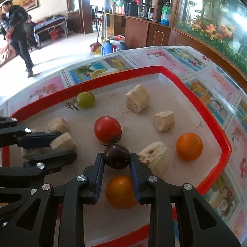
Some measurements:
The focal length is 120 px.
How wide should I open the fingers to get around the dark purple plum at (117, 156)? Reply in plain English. The true width of the dark purple plum at (117, 156) is 26 millimeters.
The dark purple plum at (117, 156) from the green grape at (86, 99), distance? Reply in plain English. The distance from the dark purple plum at (117, 156) to the green grape at (86, 99) is 89 millimeters.
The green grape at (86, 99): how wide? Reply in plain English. The green grape at (86, 99) is roughly 26 millimeters across.
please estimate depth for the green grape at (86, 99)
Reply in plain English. Seen from the camera, the green grape at (86, 99) lies at a depth of 155 millimeters.
